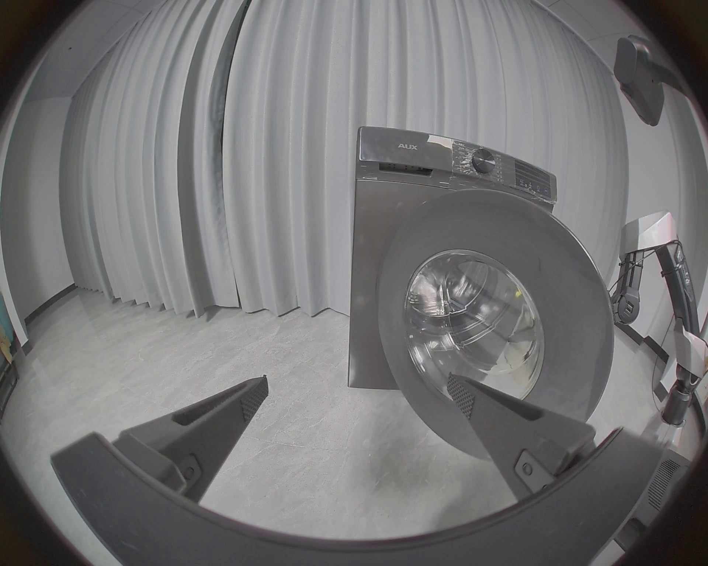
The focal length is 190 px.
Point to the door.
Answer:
[560, 272]

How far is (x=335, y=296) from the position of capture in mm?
1117

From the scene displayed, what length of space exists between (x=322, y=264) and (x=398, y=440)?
88.5 centimetres

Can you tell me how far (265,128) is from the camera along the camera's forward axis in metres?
0.709

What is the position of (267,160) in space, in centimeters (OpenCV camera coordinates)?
(-41.6, -59.3, 78.3)

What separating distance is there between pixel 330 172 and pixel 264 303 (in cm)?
84.9

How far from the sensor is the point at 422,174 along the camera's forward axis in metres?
0.386

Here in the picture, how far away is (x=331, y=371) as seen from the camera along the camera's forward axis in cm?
77.5

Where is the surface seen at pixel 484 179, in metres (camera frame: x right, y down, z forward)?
(0.309, -0.245, 0.365)

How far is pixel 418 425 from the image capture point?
553 mm

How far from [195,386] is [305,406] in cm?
48.6

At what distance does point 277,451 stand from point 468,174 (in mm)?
921

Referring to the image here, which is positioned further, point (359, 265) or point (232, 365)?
point (232, 365)

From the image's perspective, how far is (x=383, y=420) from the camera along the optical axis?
0.576m

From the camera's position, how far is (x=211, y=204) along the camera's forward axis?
82.5 cm

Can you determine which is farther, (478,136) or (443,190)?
(478,136)

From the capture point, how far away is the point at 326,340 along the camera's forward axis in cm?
95.9
